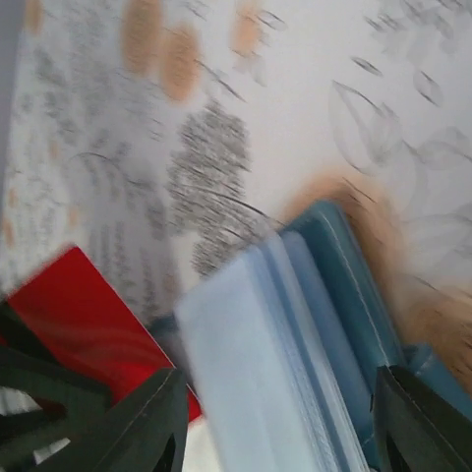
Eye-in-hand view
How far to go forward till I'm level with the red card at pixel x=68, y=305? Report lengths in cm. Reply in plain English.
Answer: The forward offset of the red card at pixel x=68, y=305 from the gripper's fingertips along the gripper's pointing direction is 6.4 cm.
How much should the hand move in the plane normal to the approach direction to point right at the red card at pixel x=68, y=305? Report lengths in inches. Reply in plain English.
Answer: To center the red card at pixel x=68, y=305 on the tool axis, the gripper moves 3.4 in left and 0.9 in down.
